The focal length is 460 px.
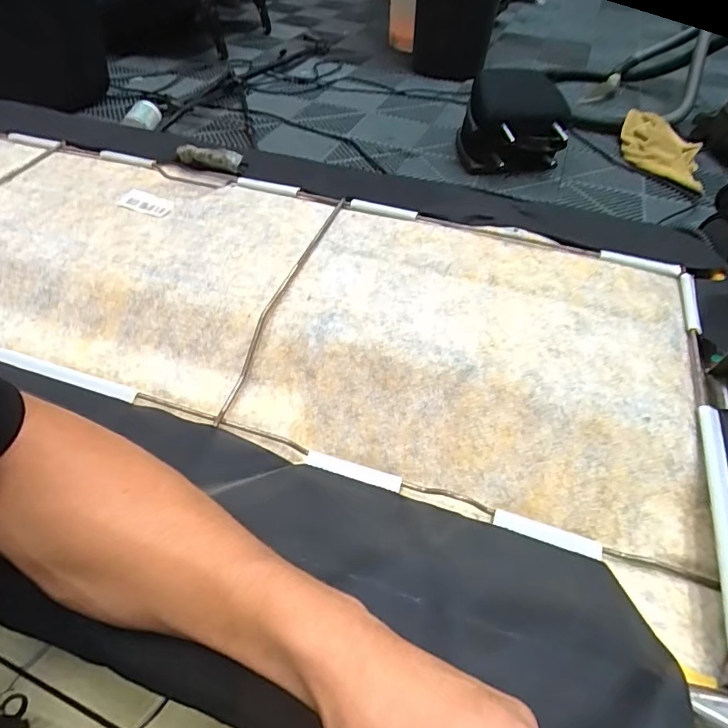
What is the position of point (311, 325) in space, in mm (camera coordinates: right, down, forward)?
(-45, -34, 402)

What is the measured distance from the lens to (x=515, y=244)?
18.85 inches

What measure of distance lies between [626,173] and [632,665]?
4.100ft

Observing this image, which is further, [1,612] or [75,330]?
[75,330]

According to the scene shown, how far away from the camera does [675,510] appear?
1.101ft

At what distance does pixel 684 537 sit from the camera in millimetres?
327

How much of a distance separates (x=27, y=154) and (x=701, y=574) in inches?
32.52

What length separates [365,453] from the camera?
37.6 centimetres

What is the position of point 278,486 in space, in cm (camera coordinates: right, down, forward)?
(-6.3, 9.0, 33.9)

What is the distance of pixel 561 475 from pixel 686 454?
0.09m

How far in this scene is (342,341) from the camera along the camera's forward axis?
0.39 m

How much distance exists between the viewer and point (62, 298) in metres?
0.44

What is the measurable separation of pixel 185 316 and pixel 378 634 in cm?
31.1

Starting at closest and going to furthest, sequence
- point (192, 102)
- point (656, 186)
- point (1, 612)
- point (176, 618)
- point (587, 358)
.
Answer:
point (176, 618), point (1, 612), point (587, 358), point (656, 186), point (192, 102)

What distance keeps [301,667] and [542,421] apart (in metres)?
0.24

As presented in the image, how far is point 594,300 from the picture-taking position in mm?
426

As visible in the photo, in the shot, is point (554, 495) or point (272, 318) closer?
point (554, 495)

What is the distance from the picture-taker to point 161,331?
41.7 cm

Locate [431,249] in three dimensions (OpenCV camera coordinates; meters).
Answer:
(0.067, -0.114, 0.462)

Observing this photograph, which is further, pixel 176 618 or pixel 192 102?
pixel 192 102

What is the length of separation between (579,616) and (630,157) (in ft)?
4.24

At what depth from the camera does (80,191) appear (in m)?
0.52

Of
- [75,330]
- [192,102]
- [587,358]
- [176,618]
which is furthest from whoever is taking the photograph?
[192,102]
